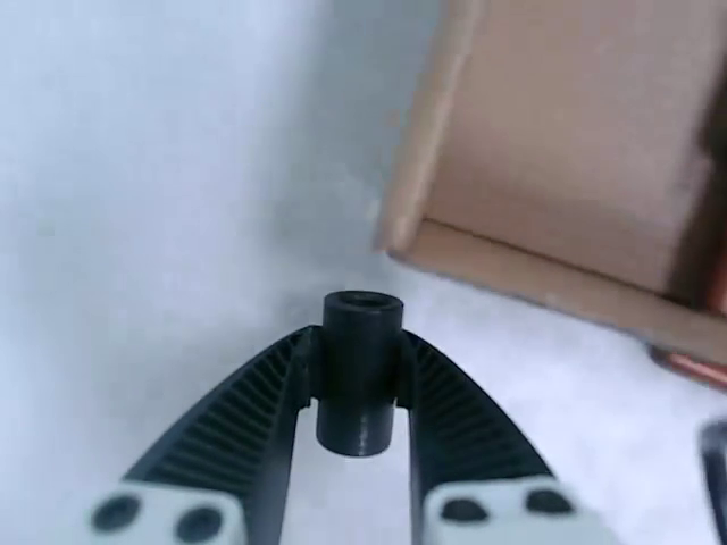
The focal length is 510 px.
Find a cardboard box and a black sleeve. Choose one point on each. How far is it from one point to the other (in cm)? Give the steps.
Cardboard box: at (545, 172), depth ≈ 12.4 cm
Black sleeve: at (358, 375), depth ≈ 12.0 cm
Difference across the image ≈ 6.6 cm
Depth difference = 12.4 - 12.0 = 0.4 cm
Straight-line distance = √(difference across the image² + depth difference²) = √(6.6² + 0.4²) = 6.6 cm
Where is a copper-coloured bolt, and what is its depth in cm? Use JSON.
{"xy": [692, 368], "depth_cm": 12.4}
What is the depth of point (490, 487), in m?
0.080
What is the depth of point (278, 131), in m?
0.131
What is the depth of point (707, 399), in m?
0.134
